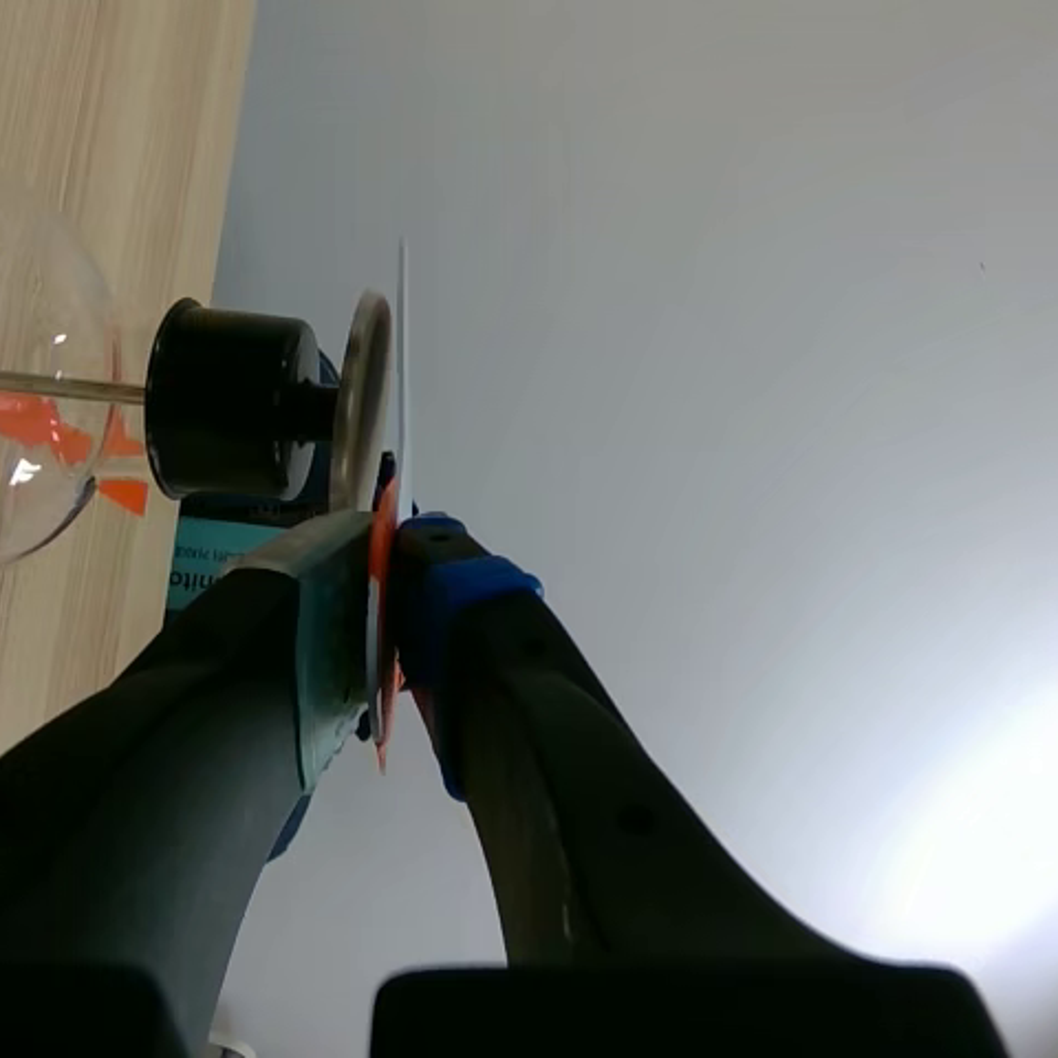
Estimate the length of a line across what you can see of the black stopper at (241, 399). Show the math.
Physical size: about 3.4 cm
Opposite edges: (239, 491), (243, 313)
Size in the image = sqrt((243 - 239)^2 + (491 - 313)^2) = 178 px
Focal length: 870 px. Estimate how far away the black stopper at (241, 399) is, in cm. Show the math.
Distance from the camera = focal length * physical size / size in the image = 870 * 3.4 / 178 = 16.6 cm
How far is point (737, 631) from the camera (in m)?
1.18
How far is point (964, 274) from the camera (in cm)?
92.2
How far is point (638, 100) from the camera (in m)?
0.83
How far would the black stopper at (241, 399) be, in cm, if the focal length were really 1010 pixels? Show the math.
Distance from the camera = focal length * physical size / size in the image = 1010 * 3.4 / 178 = 19.3 cm
